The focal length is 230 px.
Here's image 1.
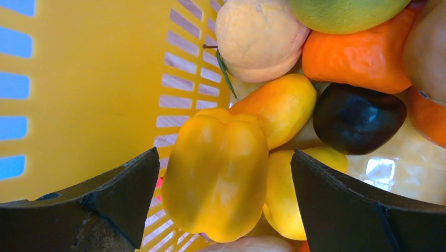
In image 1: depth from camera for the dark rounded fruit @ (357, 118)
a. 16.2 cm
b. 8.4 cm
a
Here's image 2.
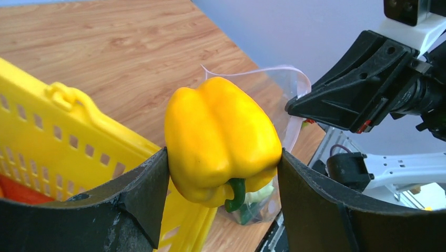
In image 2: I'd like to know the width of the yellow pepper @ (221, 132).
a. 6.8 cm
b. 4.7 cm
a
